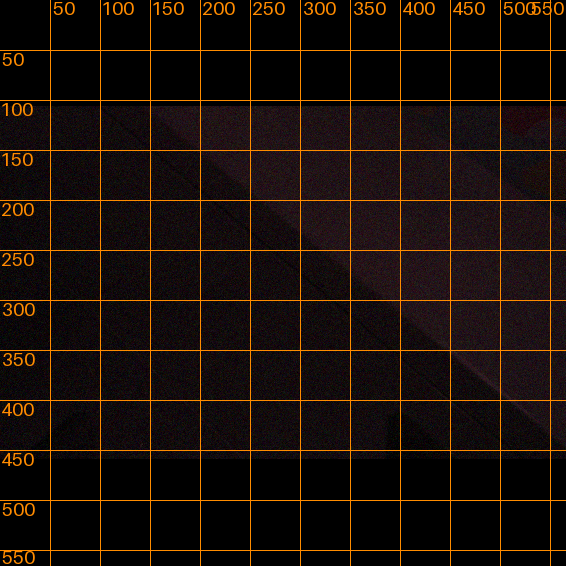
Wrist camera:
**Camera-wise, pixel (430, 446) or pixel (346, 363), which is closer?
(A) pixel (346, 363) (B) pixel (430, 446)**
B

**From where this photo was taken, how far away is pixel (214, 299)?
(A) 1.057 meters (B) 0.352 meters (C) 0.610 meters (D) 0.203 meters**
D

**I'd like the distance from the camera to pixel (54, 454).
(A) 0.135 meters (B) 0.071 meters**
B

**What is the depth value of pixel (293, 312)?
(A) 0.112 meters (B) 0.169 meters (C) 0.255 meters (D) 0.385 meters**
B

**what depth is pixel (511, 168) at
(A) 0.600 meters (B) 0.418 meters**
A

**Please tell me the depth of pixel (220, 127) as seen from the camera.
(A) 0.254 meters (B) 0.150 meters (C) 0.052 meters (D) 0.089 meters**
B

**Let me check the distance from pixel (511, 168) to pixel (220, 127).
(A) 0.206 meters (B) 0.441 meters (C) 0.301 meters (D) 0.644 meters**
D

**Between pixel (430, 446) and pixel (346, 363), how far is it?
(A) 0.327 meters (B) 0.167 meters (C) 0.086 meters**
C

